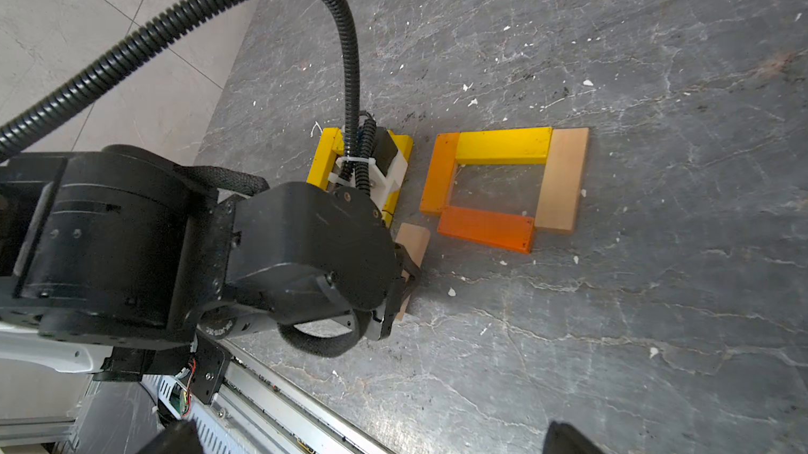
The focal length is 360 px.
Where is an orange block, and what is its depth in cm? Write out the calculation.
Location: (496, 229)
Edges: (440, 219), (532, 236)
Apparent size = √((532 - 440)² + (236 - 219)²) = 94 px
Actual size ≈ 9.0 cm
Depth = focal length × actual size / apparent size = 360 × 9.0 / 94 = 34.5 cm
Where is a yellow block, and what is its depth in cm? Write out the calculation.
Location: (510, 145)
Edges: (457, 146), (549, 145)
Apparent size = √((549 - 457)² + (146 - 145)²) = 92 px
Actual size ≈ 9.0 cm
Depth = focal length × actual size / apparent size = 360 × 9.0 / 92 = 35.2 cm
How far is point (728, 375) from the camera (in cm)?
23.2
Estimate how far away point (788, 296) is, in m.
0.228
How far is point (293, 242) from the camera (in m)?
0.140
